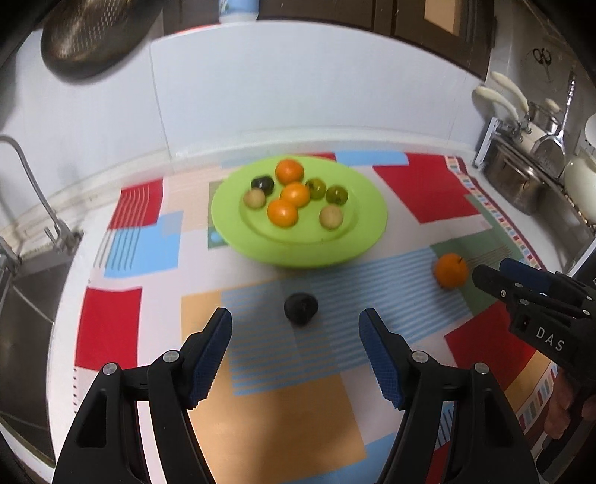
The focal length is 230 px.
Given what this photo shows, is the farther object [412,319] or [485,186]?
[485,186]

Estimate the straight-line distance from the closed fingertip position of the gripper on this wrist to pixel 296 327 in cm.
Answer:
6.8

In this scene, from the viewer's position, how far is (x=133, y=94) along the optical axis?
0.21 metres

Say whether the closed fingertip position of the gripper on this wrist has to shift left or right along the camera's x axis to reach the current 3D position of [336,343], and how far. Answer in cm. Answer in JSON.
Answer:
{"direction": "right", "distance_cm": 3.5}

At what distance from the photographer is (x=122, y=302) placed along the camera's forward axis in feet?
0.63

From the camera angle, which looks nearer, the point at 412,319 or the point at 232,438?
the point at 232,438

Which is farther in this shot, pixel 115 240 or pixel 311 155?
pixel 311 155

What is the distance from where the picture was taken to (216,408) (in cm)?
14.1

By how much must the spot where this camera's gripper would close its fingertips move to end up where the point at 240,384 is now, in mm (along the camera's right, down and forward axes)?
(-43, 70, 26)

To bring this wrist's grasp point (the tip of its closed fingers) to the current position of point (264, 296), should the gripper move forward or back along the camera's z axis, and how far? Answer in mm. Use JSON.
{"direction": "forward", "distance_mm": 80}

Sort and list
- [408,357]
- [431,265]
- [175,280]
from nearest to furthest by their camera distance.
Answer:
[408,357], [175,280], [431,265]

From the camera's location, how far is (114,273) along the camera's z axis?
21.2 centimetres

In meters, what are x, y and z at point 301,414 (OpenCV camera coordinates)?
(0.004, 0.124, 0.143)

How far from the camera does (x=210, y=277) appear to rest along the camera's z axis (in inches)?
8.70

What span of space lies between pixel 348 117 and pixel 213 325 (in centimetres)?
38.5

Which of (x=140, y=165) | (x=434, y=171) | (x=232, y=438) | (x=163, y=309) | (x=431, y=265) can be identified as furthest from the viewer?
(x=434, y=171)

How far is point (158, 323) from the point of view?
18.4 centimetres

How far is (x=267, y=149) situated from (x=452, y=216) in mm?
319

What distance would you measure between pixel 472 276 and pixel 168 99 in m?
0.42

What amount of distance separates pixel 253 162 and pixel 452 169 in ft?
1.41

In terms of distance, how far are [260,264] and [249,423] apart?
0.15 m

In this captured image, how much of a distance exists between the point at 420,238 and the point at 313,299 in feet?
0.58

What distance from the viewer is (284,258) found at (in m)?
0.22

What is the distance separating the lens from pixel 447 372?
6.5cm

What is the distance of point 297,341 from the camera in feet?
0.60

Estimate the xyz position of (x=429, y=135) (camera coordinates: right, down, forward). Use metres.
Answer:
(0.295, -0.258, 0.393)

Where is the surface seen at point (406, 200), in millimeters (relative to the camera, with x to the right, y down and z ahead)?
(172, -80, 318)
